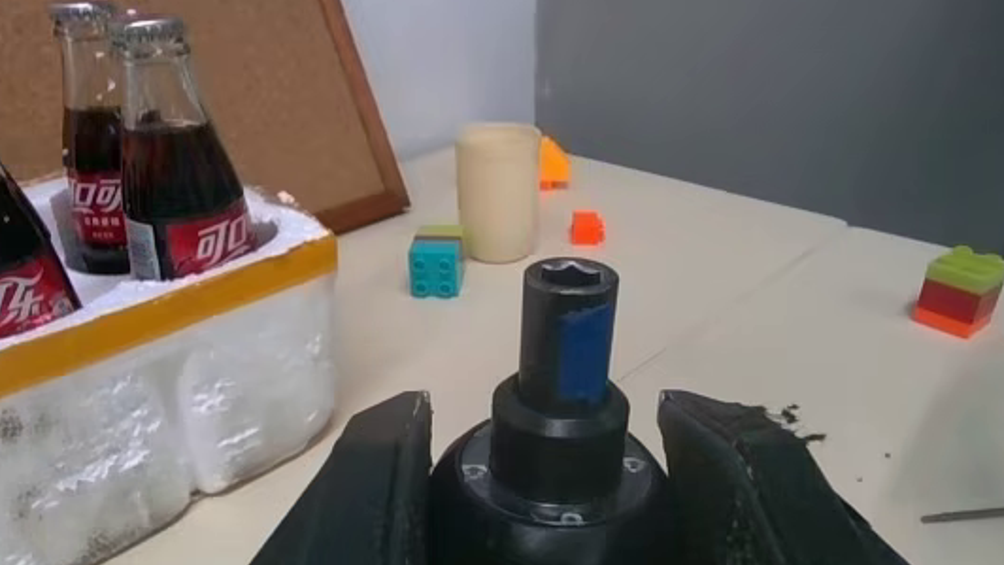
Input: Can you estimate how wide the blue plastic block at x=436, y=259 actually is in mm?
Output: Approximately 34 mm.
Input: How far is the blue plastic block at x=436, y=259 from me, looking through this camera in mm?
Output: Approximately 482 mm.
